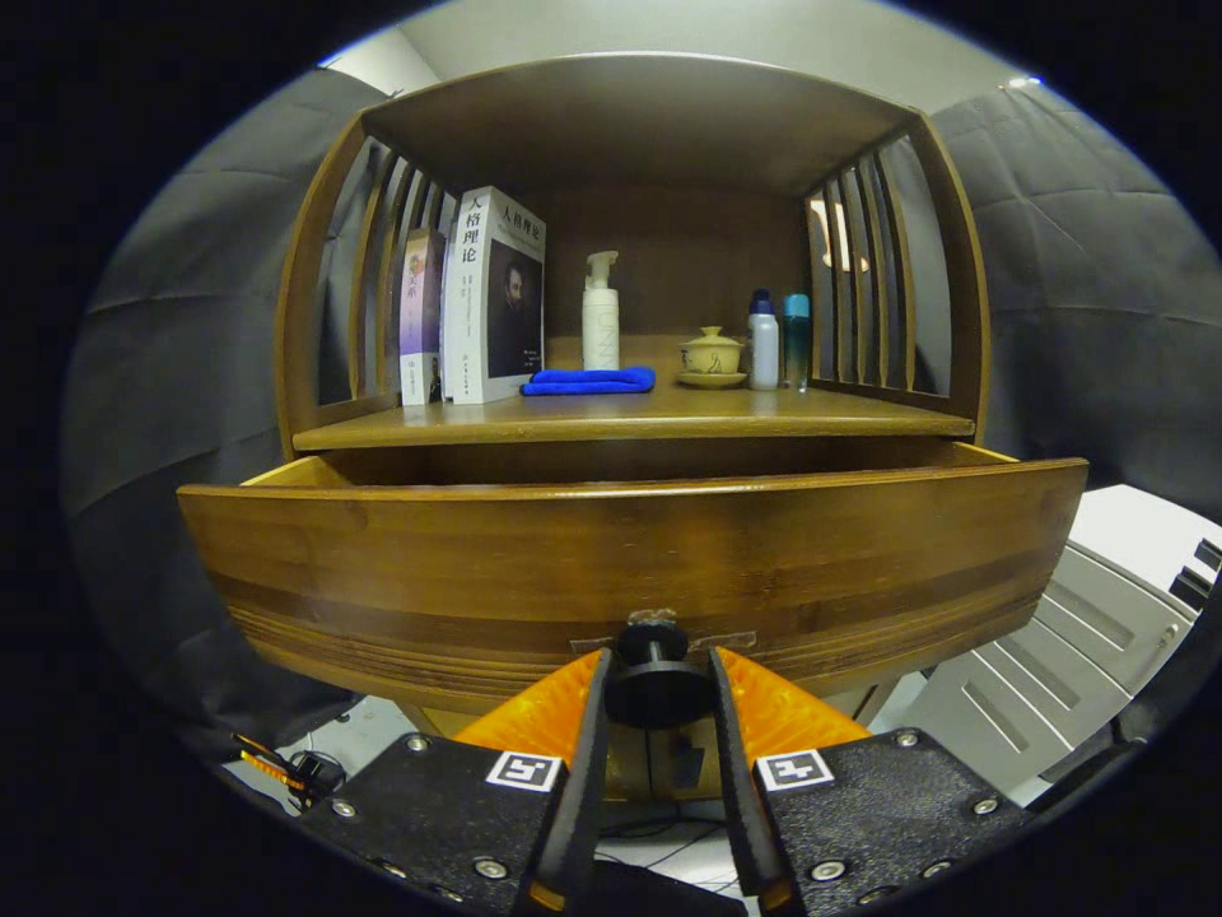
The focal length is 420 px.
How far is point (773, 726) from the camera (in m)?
0.085
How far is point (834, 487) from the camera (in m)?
0.142
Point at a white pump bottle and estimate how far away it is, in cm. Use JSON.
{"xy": [600, 303], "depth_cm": 44.9}
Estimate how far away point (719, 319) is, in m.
0.573
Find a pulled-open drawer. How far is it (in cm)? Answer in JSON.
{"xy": [424, 568], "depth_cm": 14.1}
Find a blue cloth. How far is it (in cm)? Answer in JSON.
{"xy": [554, 380], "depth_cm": 43.7}
